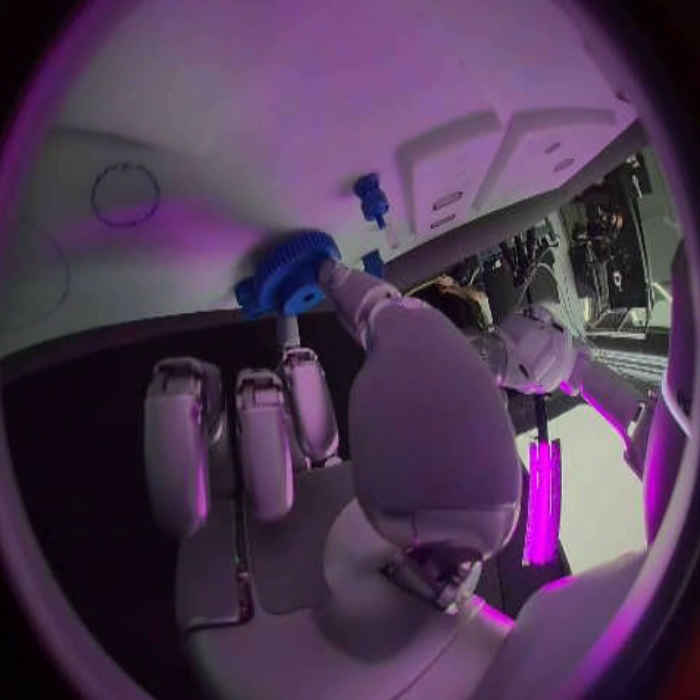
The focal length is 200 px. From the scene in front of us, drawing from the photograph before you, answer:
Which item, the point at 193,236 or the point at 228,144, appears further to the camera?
the point at 193,236

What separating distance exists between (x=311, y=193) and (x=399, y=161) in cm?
4.6

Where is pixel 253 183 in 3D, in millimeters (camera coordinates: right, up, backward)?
(-37, 52, -61)

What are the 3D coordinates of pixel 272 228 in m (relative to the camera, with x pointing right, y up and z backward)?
(-0.041, 0.052, -0.094)

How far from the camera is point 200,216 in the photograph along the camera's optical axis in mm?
60

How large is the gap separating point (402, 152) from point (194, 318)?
179mm

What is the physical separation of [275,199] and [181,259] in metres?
0.053

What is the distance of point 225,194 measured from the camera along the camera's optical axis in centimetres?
5.9

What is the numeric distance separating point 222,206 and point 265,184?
0.062 feet

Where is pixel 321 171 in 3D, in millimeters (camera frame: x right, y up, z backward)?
(-12, 62, -72)

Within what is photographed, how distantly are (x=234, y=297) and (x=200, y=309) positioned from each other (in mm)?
28

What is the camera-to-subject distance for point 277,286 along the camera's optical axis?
12.1cm

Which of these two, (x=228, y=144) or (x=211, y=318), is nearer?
(x=228, y=144)

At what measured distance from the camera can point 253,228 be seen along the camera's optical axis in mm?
86

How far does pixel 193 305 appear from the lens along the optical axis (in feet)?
0.379

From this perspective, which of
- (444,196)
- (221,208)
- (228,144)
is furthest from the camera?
(444,196)

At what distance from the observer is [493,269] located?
1.159 m

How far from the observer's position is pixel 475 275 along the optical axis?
1.197m

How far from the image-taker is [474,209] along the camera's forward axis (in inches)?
6.08

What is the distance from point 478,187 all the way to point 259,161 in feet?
0.484

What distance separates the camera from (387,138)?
6.6cm

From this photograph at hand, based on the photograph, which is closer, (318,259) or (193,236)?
(193,236)

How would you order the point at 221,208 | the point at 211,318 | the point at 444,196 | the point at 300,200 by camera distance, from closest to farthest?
the point at 221,208 < the point at 300,200 < the point at 444,196 < the point at 211,318
